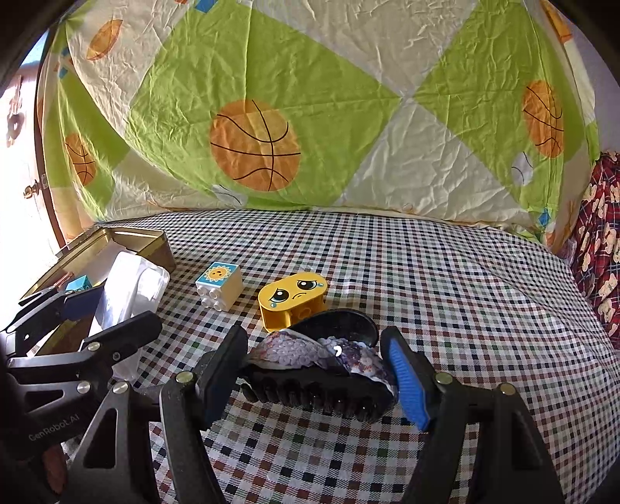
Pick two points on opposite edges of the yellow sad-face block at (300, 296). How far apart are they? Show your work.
Actual size ≈ 5.9 cm
Opposite edges: (260, 311), (327, 287)
Apparent size = sqrt((327 - 260)^2 + (311 - 287)^2) = 71 px
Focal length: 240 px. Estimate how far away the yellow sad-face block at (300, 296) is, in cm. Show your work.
Depth = focal length * actual size / apparent size = 240 * 5.9 / 71 = 19.9 cm
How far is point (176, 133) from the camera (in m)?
0.325
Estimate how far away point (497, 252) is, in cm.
29.4
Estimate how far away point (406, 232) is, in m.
0.350
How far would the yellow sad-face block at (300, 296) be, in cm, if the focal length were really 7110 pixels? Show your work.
Depth = focal length * actual size / apparent size = 7110 * 5.9 / 71 = 590.8 cm
